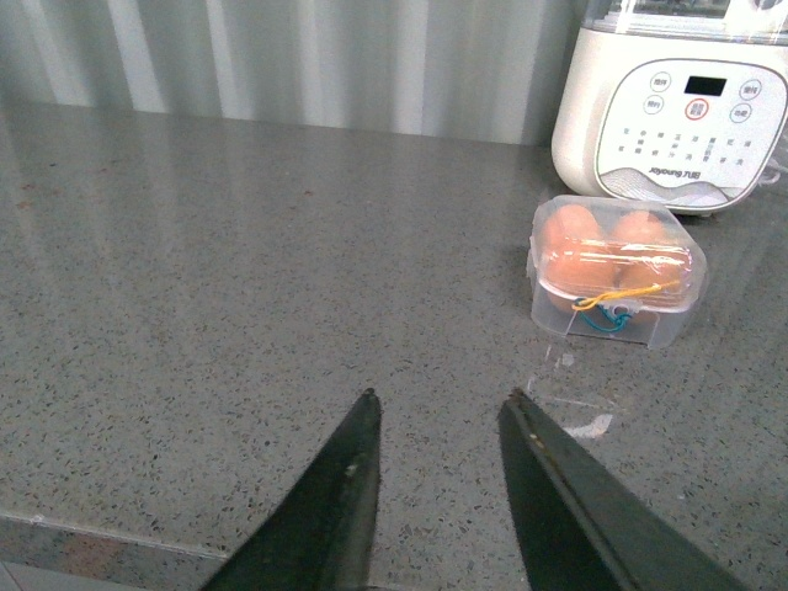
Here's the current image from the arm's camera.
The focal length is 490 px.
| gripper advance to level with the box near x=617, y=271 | 199 millimetres. |
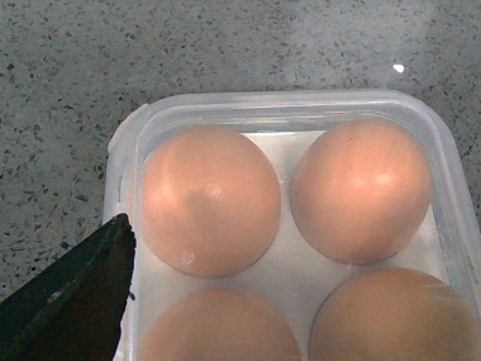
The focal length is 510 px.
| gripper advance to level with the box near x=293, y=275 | 32 millimetres. |
